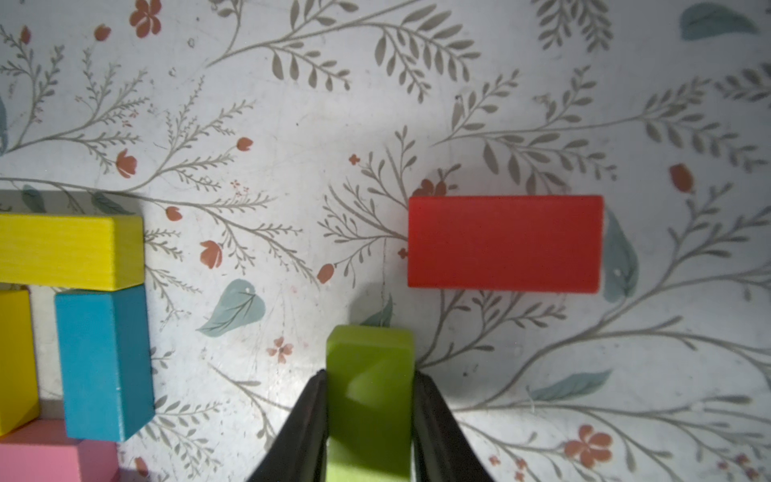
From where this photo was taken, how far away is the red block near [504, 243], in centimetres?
8.7 cm

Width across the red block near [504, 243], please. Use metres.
0.029 m

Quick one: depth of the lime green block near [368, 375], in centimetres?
8.9 cm

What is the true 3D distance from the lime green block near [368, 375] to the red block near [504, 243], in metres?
0.060 m

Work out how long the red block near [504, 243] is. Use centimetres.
6.0 cm

